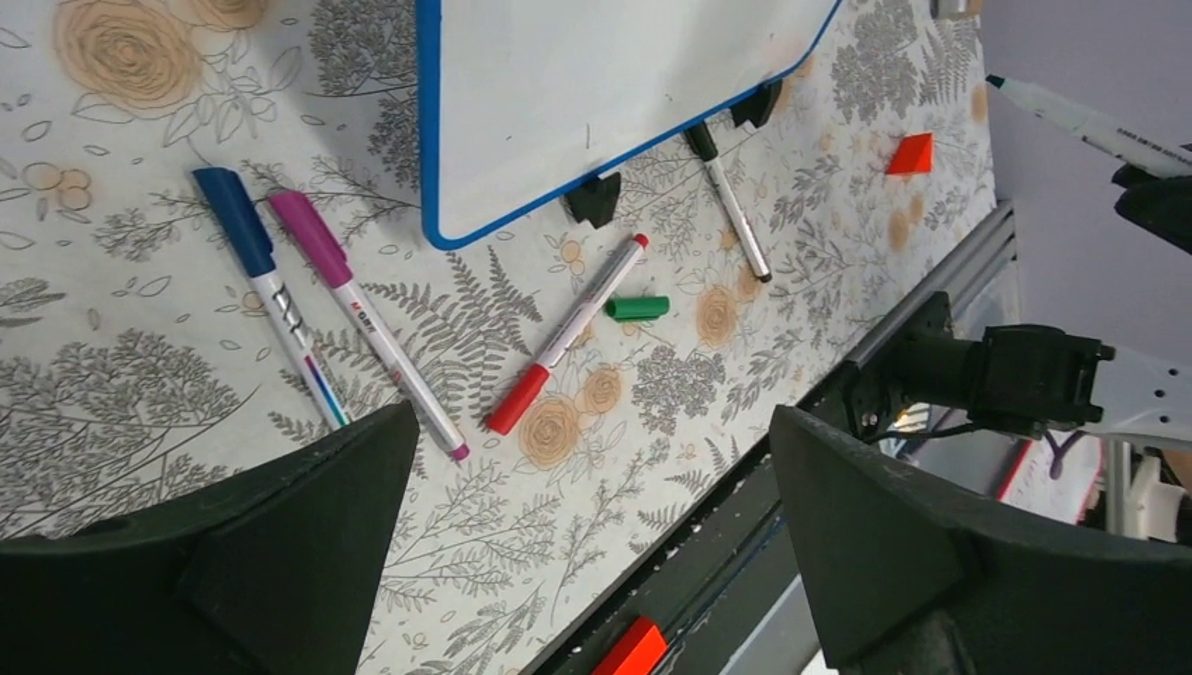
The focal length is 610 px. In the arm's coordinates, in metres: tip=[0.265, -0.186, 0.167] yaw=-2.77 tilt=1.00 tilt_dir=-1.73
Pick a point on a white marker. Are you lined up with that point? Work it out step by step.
White marker: pixel (1164, 161)
Where the gripper would land if lowered straight down: (385, 368)
Error right in the picture: about 0.185 m
Error up in the picture: about 0.078 m
Picture right, in the arm's axes = (cos(yaw), sin(yaw)) = (cos(-2.77), sin(-2.77)) = (-0.932, -0.363)
Picture up, in the arm's axes = (-sin(yaw), cos(yaw)) = (0.363, -0.932)
Move = error right * picture right + error up * picture up = 0.185 * (-0.932, -0.363) + 0.078 * (0.363, -0.932) = (-0.144, -0.140) m
New position = tip + move = (0.265, -0.186) + (-0.144, -0.140) = (0.121, -0.326) m
Length of the move = sqrt((-0.144)^2 + (-0.140)^2) = 0.201 m
Lined up (within 0.02 m)? 0.201 >= 0.02, so no
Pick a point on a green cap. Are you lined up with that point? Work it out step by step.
Green cap: pixel (627, 310)
Where the gripper would land if lowered straight down: (385, 368)
Error right in the picture: about 0.139 m
Error up in the picture: about 0.025 m
Picture right, in the arm's axes = (cos(yaw), sin(yaw)) = (cos(-2.77), sin(-2.77)) = (-0.932, -0.363)
Picture up, in the arm's axes = (-sin(yaw), cos(yaw)) = (0.363, -0.932)
Move = error right * picture right + error up * picture up = 0.139 * (-0.932, -0.363) + 0.025 * (0.363, -0.932) = (-0.120, -0.074) m
New position = tip + move = (0.265, -0.186) + (-0.120, -0.074) = (0.145, -0.260) m
Length of the move = sqrt((-0.120)^2 + (-0.074)^2) = 0.141 m
Lined up (within 0.02 m)? 0.141 >= 0.02, so no
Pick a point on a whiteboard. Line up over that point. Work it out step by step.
Whiteboard: pixel (560, 80)
Where the gripper would land if lowered straight down: (385, 368)
Error right in the picture: about 0.043 m
Error up in the picture: about 0.114 m
Picture right, in the arm's axes = (cos(yaw), sin(yaw)) = (cos(-2.77), sin(-2.77)) = (-0.932, -0.363)
Picture up, in the arm's axes = (-sin(yaw), cos(yaw)) = (0.363, -0.932)
Move = error right * picture right + error up * picture up = 0.043 * (-0.932, -0.363) + 0.114 * (0.363, -0.932) = (0.001, -0.122) m
New position = tip + move = (0.265, -0.186) + (0.001, -0.122) = (0.266, -0.308) m
Length of the move = sqrt(0.001^2 + (-0.122)^2) = 0.122 m
Lined up before moving (within 0.02 m)? 0.122 >= 0.02, so no
